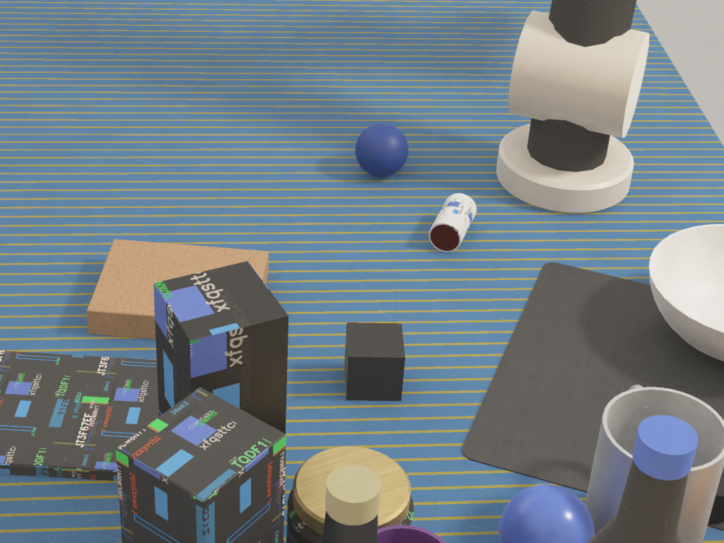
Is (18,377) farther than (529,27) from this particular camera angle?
No

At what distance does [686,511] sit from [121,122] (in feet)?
2.69

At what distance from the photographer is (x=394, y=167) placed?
56.45 inches

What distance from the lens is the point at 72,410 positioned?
3.647 feet

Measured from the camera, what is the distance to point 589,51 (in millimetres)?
1348

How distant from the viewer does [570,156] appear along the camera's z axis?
1.41 m

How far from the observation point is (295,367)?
1.19 m

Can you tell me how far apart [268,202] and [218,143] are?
0.436ft

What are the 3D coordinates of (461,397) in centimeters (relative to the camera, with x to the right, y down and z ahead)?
(8.5, 10.8, 116.7)

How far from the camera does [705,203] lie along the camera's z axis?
1449 mm

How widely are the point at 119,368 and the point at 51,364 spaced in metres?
0.06

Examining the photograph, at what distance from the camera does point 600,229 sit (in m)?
1.40

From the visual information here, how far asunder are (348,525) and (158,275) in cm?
54.9

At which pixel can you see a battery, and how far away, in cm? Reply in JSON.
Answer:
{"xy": [452, 223], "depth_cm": 133.3}

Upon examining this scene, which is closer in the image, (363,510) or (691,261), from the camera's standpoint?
(363,510)

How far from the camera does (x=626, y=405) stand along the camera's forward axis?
1020 mm

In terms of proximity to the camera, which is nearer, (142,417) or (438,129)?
(142,417)

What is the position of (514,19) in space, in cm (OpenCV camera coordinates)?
(20.2, -33.4, 180.9)
